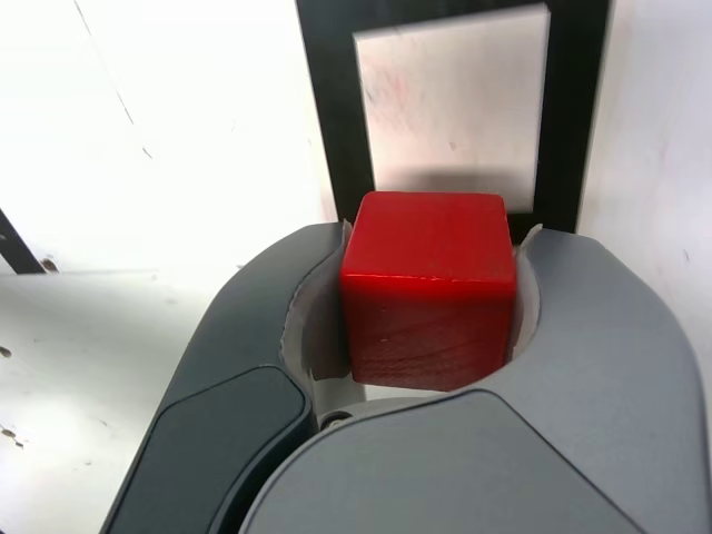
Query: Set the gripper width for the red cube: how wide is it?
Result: Around 3.9cm.
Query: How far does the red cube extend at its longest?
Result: Around 5.4cm.
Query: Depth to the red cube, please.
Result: Around 9.7cm.
